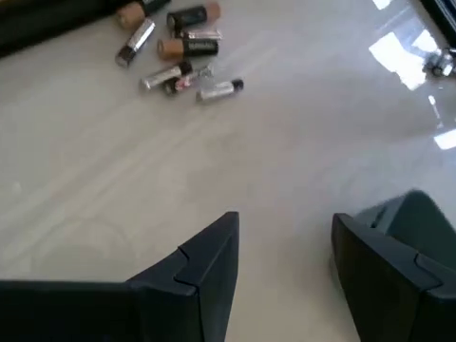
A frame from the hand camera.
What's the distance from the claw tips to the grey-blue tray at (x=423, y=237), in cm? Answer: The distance separating the grey-blue tray at (x=423, y=237) from the fingertips is 23.9 cm.
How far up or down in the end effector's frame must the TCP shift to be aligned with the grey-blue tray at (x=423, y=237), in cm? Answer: For the arm to point straight at the grey-blue tray at (x=423, y=237), its up/down shift in the end effector's frame is 9.9 cm down.
